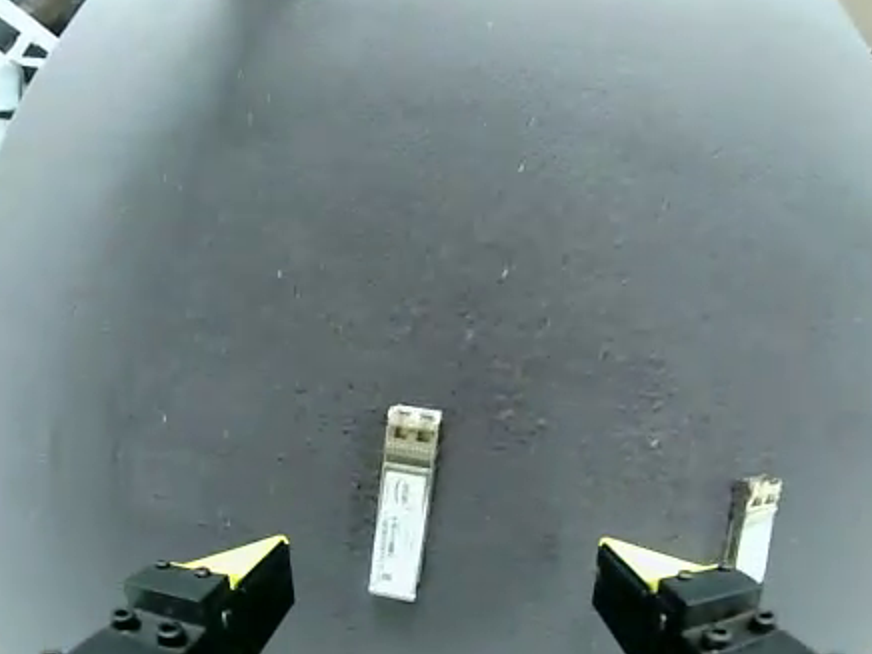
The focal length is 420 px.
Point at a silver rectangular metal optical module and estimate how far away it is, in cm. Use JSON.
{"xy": [407, 503], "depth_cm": 10.9}
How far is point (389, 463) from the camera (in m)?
0.109
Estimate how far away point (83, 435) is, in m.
0.126
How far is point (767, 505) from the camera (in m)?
0.104
